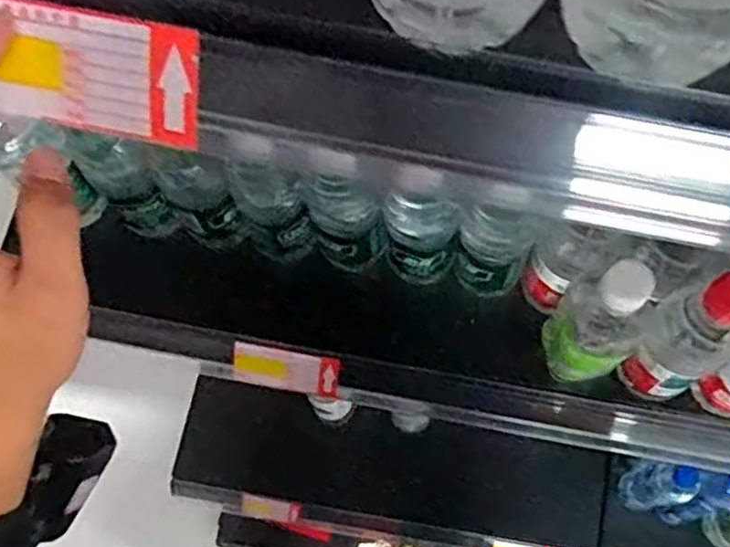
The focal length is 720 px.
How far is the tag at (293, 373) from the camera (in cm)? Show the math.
Opposite edges: (232, 361), (338, 381)
True span ~ 9.6 cm
Span in pixels = sqrt((338 - 232)**2 + (381 - 361)**2) = 108 px
Depth = focal length * true span / span in pixels = 720 * 9.6 / 108 = 64.0 cm
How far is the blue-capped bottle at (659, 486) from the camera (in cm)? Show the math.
Opposite edges: (617, 482), (697, 494)
True span ~ 11.6 cm
Span in pixels = sqrt((697 - 617)**2 + (494 - 482)**2) = 81 px
Depth = focal length * true span / span in pixels = 720 * 11.6 / 81 = 103.1 cm
